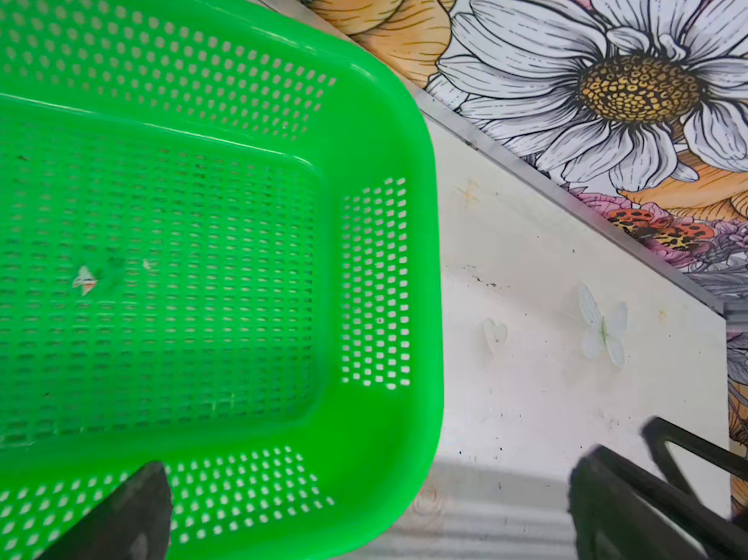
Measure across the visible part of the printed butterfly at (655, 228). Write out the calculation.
Physical size ≈ 13.4 cm
Edge pixels: (607, 217), (703, 240)
Size in pixels = √((703 − 607)² + (240 − 217)²) = 99 px
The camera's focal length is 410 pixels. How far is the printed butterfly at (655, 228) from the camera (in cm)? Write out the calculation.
Depth = focal length × physical size / size in pixels = 410 × 13.4 / 99 = 55.5 cm
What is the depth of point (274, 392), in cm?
28.9
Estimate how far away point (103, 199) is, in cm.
25.0
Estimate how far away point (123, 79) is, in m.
0.238
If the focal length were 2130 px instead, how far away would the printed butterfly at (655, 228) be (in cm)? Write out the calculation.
Depth = focal length × physical size / size in pixels = 2130 × 13.4 / 99 = 288.3 cm
